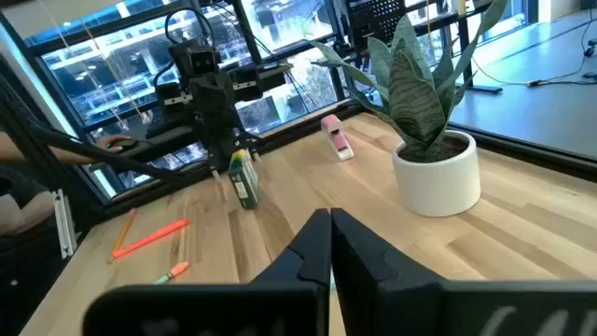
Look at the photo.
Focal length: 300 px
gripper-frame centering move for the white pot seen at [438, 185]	6 inches to the right, 3 inches down.
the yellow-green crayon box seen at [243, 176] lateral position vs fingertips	4 inches to the left.
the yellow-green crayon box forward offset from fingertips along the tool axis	15 inches.
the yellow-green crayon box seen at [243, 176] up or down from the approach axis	Down.
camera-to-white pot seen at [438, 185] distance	13 inches.
